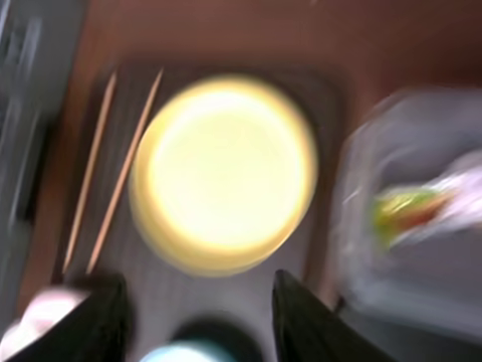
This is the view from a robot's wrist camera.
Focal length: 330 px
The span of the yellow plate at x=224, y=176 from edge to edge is 211 mm.
